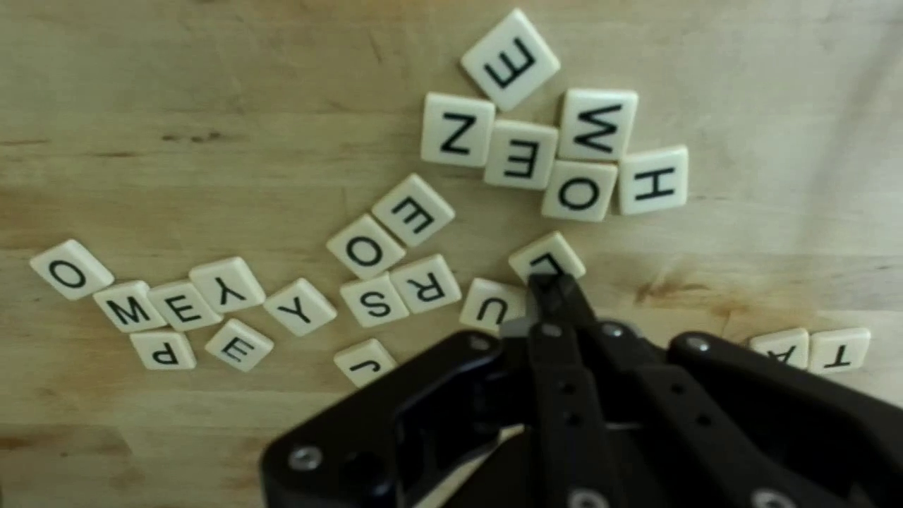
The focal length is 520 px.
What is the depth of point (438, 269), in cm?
16.8
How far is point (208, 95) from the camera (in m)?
0.140
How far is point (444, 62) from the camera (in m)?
0.134
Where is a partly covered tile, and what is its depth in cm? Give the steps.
Location: (547, 255)
Edge pixels: (521, 279), (573, 250)
Span in the image = √((573 - 521)² + (279 - 250)²) = 60 px
Physical span ≈ 1.9 cm
Distance from the camera = focal length · physical span / span in the image = 520 · 1.9 / 60 = 16.5 cm
